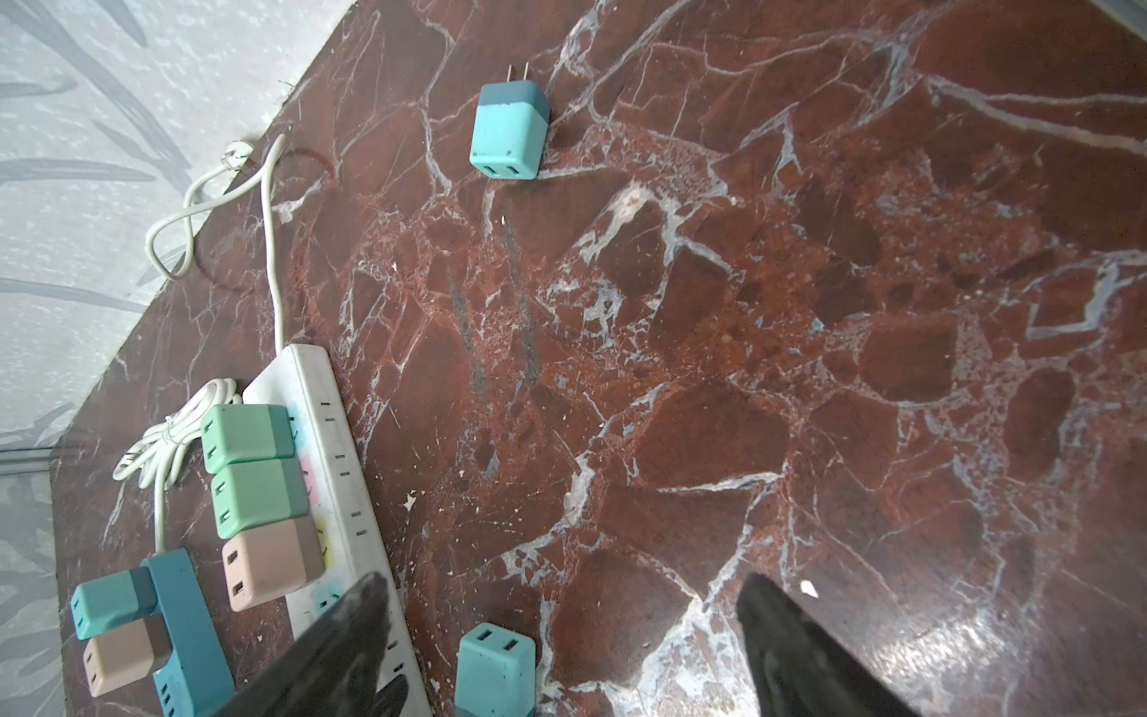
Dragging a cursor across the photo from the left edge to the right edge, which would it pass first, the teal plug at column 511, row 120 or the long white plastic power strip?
The long white plastic power strip

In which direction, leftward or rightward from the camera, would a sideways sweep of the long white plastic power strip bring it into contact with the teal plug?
Rightward

